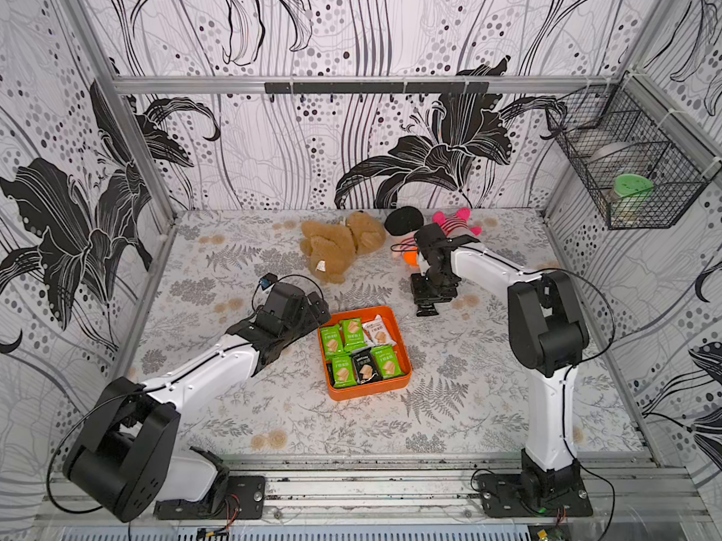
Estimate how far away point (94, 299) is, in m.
0.90
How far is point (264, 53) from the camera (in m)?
0.90
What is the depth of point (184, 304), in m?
1.04
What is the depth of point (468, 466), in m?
0.81
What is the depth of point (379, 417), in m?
0.85
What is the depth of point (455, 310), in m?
1.02
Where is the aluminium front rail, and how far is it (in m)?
(362, 487), 0.764 m
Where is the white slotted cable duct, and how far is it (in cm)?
(132, 540), 71.8 cm
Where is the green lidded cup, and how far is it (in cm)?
(628, 207), 83.3 cm
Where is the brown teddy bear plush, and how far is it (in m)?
(332, 250), 1.013 m
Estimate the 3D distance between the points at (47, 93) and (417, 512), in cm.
104.7
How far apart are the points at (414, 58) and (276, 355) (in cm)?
72.2
